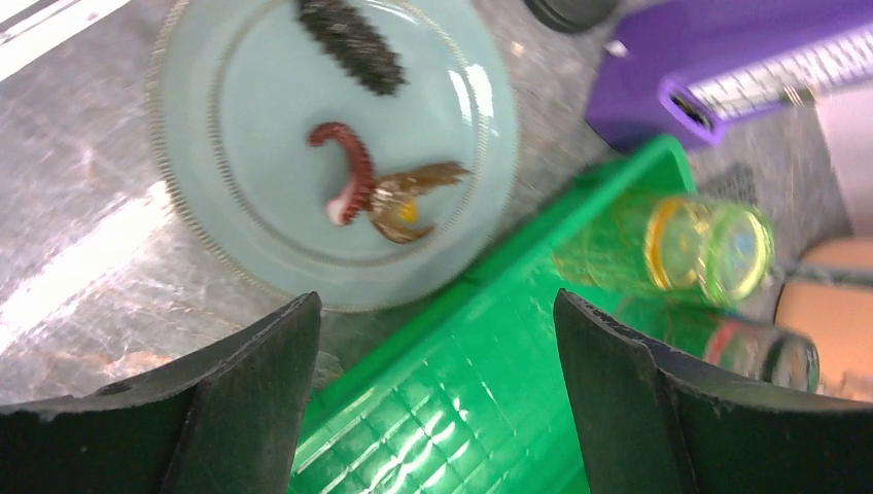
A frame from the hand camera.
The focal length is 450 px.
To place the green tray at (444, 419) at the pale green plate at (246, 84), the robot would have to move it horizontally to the left in the image.
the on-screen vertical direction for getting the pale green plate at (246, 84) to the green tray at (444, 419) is down
